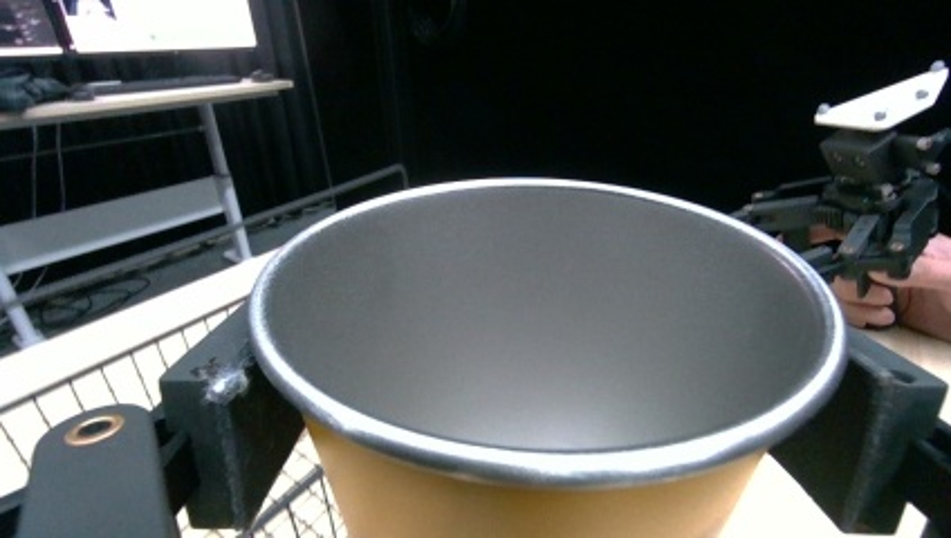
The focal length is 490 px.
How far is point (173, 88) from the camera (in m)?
1.57
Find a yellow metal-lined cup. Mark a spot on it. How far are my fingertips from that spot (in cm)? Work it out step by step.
Where the fingertips would meet: at (517, 301), depth ≈ 11.4 cm
Yellow metal-lined cup: at (550, 346), depth ≈ 10.8 cm
Ahead = object depth - fingertip depth = 10.8 - 11.4 = -0.6 cm
Right of the fingertips ≈ 0.7 cm
Down from the fingertips ≈ 1.0 cm
Straight-line distance = √(ahead² + right² + down²) = √((-0.6)² + 0.7² + 1.0²) = 1.4 cm
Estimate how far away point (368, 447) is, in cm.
4.4
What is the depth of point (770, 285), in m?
0.07
